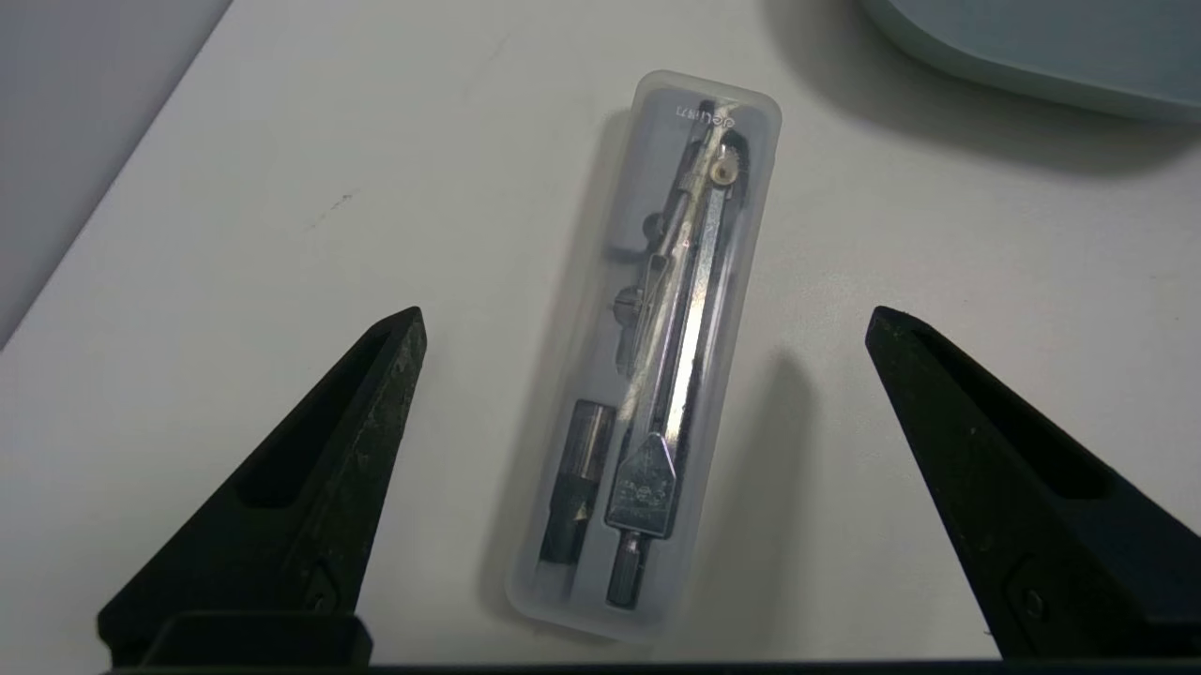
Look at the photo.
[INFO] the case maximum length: 5 inches
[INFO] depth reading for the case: 5 inches
